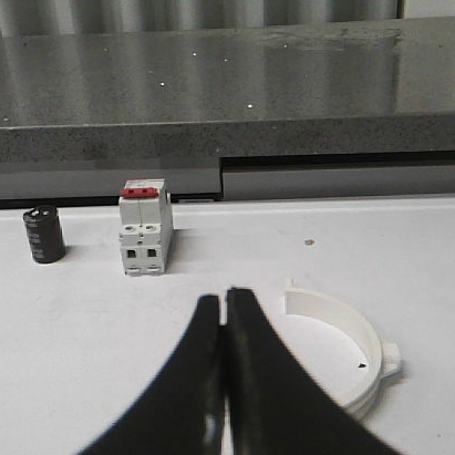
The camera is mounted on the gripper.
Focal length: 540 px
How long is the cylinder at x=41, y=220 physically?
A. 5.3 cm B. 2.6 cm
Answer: A
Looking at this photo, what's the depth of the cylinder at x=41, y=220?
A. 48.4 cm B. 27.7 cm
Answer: A
